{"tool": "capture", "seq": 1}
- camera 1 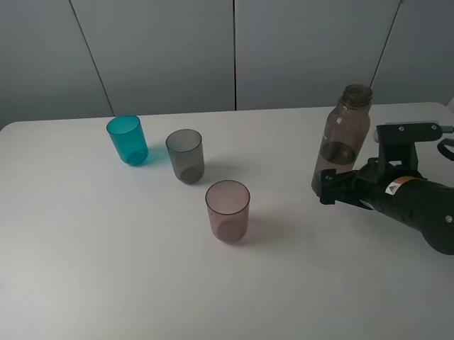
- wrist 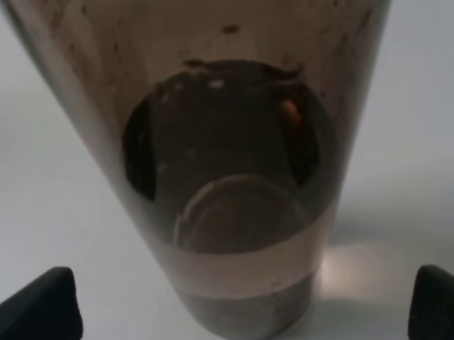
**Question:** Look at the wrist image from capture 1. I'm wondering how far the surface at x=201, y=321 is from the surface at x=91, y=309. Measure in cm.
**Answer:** 5.1

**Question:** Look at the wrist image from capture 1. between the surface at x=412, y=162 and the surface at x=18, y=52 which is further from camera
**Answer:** surface at x=18, y=52

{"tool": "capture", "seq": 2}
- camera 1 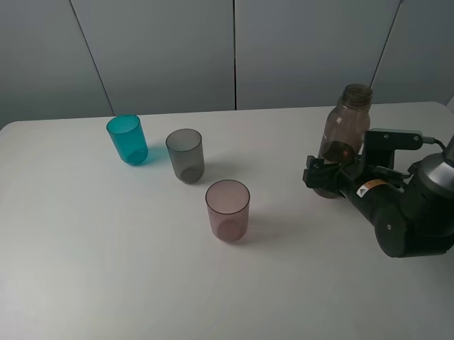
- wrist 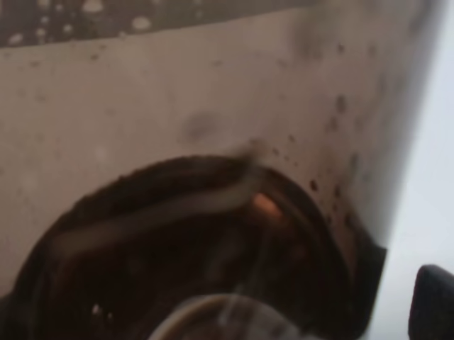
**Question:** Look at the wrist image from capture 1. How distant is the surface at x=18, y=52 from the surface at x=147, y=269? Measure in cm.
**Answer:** 19.6

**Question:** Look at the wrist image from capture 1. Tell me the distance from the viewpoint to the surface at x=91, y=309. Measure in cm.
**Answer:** 19.4

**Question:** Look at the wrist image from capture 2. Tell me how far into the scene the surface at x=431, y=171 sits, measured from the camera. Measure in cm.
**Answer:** 21.5

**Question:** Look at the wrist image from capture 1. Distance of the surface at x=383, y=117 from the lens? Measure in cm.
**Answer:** 24.1

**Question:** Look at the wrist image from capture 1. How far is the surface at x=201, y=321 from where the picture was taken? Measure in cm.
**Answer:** 18.2

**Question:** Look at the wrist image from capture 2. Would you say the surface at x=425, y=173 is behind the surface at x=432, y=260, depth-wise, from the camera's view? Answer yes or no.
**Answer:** yes

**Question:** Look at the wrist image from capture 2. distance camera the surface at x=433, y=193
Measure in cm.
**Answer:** 20.6

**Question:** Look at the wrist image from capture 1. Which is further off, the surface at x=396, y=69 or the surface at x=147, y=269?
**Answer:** surface at x=396, y=69

